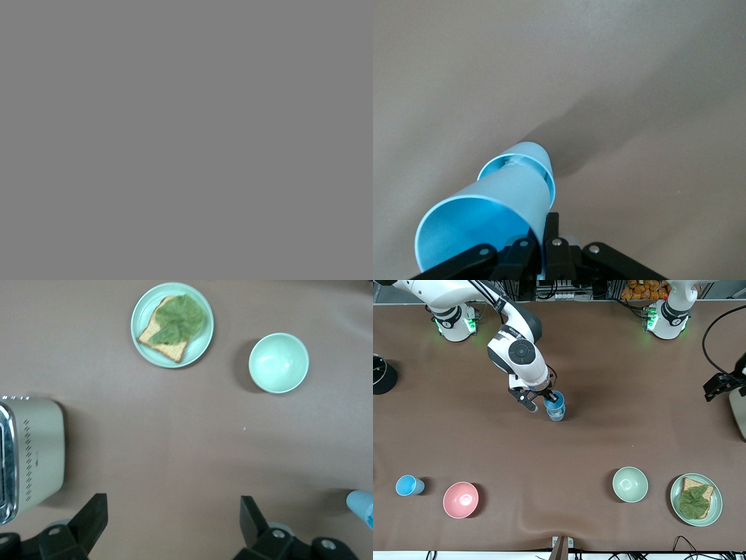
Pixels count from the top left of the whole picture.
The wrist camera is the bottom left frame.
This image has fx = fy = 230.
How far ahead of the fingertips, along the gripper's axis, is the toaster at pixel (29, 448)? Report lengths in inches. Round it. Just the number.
12
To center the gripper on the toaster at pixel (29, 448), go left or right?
left
